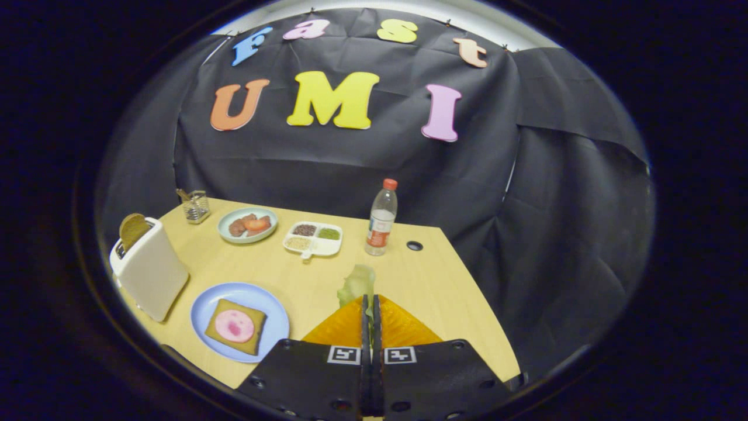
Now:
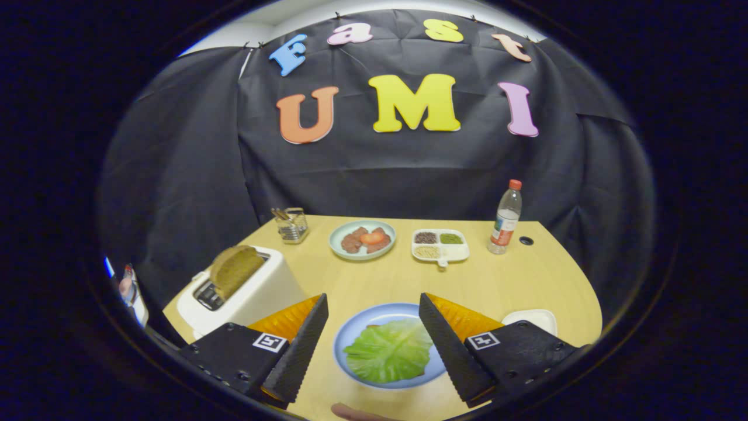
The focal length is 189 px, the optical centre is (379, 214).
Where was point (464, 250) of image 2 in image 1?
[335, 246]
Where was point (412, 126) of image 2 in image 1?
[323, 122]
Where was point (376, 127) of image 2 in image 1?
[289, 120]
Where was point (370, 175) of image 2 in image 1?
[273, 166]
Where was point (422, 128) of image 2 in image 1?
[332, 124]
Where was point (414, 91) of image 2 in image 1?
[333, 88]
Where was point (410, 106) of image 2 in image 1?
[325, 102]
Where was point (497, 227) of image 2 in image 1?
[370, 226]
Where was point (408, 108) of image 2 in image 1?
[323, 104]
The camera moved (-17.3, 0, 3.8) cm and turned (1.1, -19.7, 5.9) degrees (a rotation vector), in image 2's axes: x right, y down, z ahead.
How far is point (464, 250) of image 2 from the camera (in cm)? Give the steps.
In image 1: (335, 246)
Lens distortion: too large to triangulate
Depth by eye ≈ 47.4 cm
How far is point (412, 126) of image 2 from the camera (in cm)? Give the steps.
In image 1: (323, 122)
Lens distortion: too large to triangulate
Depth by eye ≈ 66.8 cm
